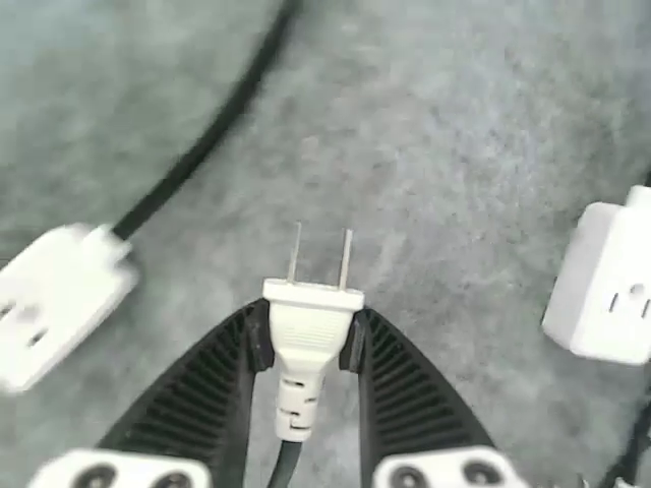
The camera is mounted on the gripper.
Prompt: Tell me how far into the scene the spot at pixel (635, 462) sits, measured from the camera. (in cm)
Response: 18.2 cm

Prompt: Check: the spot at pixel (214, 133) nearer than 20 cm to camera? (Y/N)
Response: Y

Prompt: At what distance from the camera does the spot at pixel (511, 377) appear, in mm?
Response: 171 mm

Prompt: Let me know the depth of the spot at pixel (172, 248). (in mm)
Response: 149 mm

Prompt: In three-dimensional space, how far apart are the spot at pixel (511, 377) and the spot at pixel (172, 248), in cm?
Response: 12.9 cm

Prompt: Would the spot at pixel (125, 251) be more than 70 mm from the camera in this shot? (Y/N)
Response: Y

